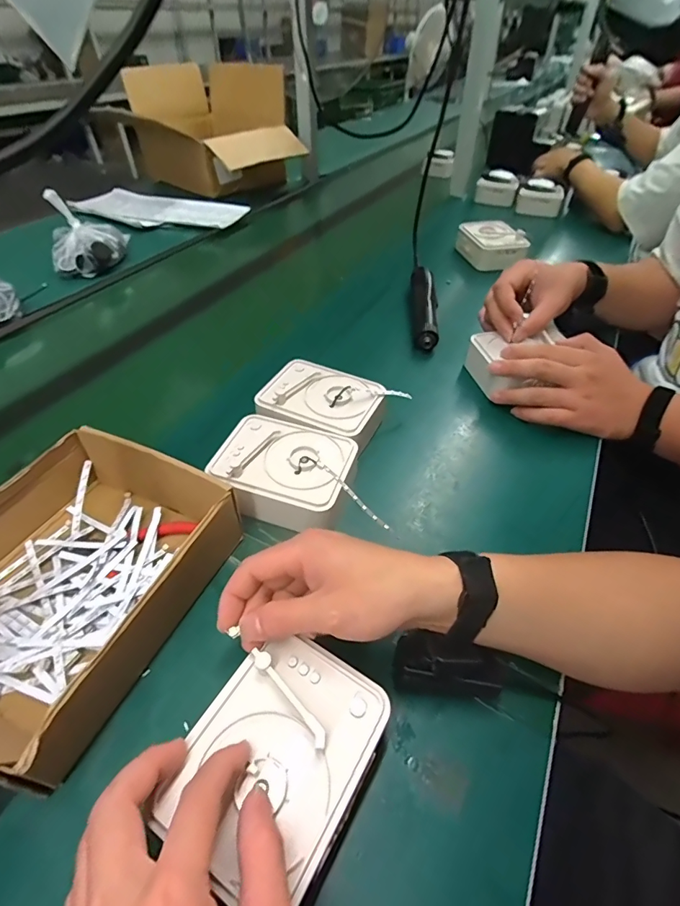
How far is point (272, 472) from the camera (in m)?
0.403
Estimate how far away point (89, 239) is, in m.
0.778
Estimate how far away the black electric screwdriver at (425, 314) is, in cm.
69.2
